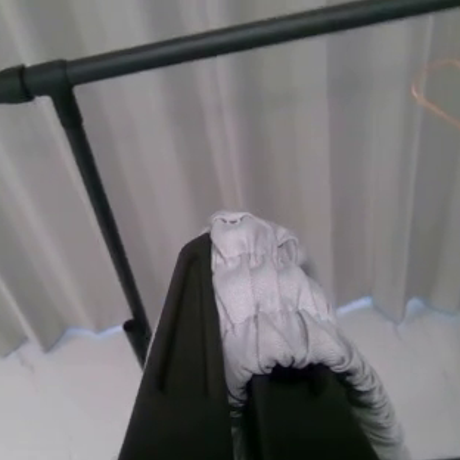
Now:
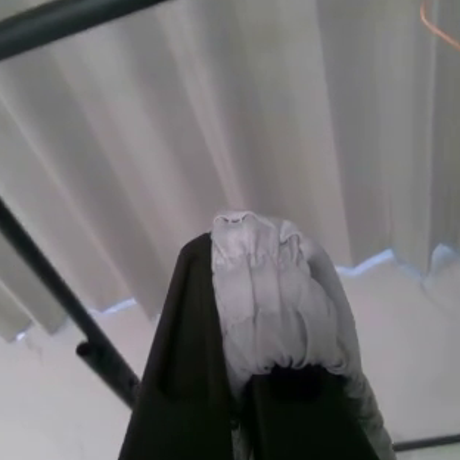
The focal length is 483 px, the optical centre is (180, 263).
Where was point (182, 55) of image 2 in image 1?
[211, 105]
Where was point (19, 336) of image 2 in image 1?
[13, 352]
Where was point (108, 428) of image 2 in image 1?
[98, 443]
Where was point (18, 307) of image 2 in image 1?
[19, 322]
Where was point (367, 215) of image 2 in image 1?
[352, 263]
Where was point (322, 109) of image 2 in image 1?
[323, 164]
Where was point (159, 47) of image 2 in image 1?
[193, 97]
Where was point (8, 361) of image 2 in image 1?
[0, 375]
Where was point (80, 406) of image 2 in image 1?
[71, 421]
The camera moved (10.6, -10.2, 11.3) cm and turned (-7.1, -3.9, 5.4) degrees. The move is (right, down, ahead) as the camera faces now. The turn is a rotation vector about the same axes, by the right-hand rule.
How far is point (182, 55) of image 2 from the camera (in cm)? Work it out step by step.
Same point in image 1: (211, 105)
Lens distortion: small
Without the rotation = (211, 105) rotated by (7.1, 3.9, -5.4) degrees = (228, 30)
Shift in x = 228 − 182 = 46 px
Pixels from centre = 228 − 180 = 48 px
Depth = (focal length × move right − pixels from centre × move ahead) / shift = (483 × 10.6 − 48 × 11.3) / 46 = (5119.8 − 542.4) / 46 = 4577.4 / 46 = 99.5 cm
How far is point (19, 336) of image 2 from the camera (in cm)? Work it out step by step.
Same point in image 1: (13, 352)
Lens distortion: small
Without the rotation = (13, 352) rotated by (7.1, 3.9, -5.4) degrees = (57, 303)
Shift in x = 57 − 19 = 38 px
Pixels from centre = 57 − 180 = -123 px
Depth = (focal length × move right − pixels from centre × move ahead) / shift = (483 × 10.6 − (-123) × 11.3) / 38 = (5119.8 − (-1389.9)) / 38 = 6509.7 / 38 = 171.3 cm
